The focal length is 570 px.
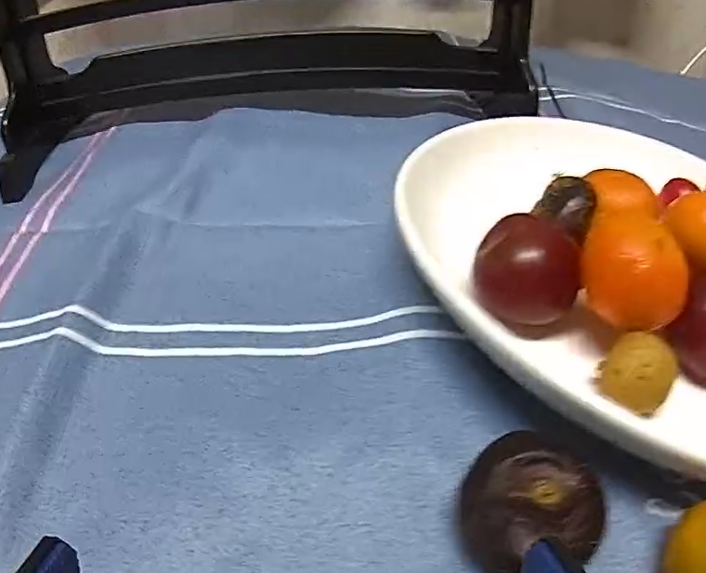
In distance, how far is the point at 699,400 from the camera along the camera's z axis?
186mm

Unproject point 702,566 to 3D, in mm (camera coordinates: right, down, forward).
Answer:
(95, 67, 116)

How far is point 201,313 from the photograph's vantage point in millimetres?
227

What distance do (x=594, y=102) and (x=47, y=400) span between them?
47.0 centimetres

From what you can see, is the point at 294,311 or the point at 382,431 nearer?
the point at 382,431

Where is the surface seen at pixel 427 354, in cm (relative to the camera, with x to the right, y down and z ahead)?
(2.7, 2.4, 20.7)

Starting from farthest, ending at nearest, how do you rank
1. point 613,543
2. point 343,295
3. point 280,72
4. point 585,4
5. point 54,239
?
1. point 585,4
2. point 280,72
3. point 54,239
4. point 343,295
5. point 613,543

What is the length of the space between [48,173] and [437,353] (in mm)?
288

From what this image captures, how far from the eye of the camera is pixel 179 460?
169mm

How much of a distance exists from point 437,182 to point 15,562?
0.234 m

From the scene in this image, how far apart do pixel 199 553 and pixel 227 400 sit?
0.059m

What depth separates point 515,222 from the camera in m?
0.199

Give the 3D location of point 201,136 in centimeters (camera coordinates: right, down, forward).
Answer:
(-9.7, -10.1, 36.0)

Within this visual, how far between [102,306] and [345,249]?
112 millimetres

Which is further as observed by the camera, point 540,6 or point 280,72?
point 540,6

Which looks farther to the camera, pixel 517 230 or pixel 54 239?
pixel 54 239

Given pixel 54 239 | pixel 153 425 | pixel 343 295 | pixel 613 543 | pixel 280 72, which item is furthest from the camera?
pixel 280 72

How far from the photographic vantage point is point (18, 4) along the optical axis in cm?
31.4

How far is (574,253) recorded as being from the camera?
7.64 inches

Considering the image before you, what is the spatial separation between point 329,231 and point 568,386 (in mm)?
157

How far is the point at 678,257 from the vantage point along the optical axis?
178mm

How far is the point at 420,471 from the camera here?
0.169 meters

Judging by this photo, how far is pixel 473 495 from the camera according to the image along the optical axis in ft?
0.468
